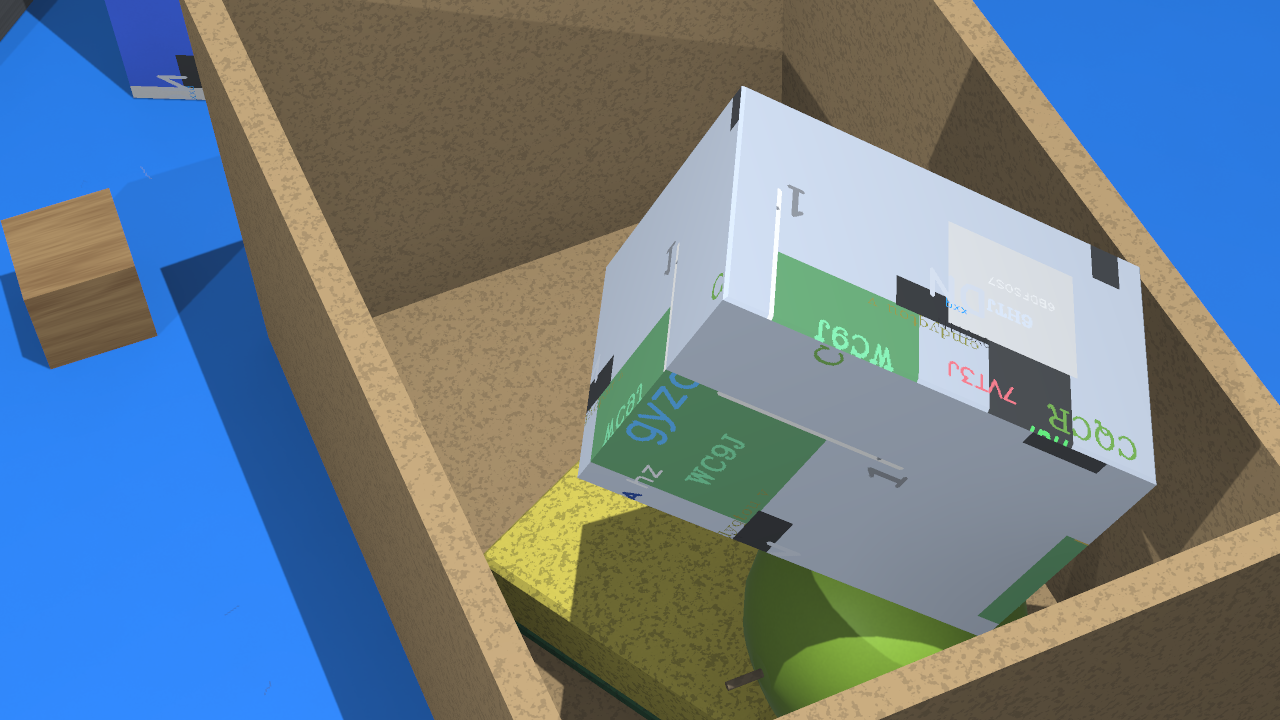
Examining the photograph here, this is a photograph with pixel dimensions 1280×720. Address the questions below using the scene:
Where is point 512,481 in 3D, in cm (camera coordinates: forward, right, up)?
(76.8, -4.1, -4.0)

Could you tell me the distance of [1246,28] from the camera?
0.884 metres

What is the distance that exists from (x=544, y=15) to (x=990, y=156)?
15.8 centimetres

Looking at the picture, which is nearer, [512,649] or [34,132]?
[512,649]

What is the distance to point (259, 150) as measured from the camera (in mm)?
634

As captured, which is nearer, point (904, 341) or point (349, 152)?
point (904, 341)

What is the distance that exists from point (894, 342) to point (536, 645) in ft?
0.799

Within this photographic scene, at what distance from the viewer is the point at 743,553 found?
690mm

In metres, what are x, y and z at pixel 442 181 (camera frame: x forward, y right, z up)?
(0.775, -0.065, 0.059)

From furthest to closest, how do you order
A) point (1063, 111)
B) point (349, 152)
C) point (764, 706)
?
point (1063, 111)
point (349, 152)
point (764, 706)

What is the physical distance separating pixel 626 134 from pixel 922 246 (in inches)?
10.33

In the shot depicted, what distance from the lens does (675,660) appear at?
2.197 feet

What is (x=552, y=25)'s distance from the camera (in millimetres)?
742

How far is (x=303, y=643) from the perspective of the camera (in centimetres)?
73.7

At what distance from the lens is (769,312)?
0.509 meters

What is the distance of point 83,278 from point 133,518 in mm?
82

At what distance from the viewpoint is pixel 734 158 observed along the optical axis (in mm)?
536
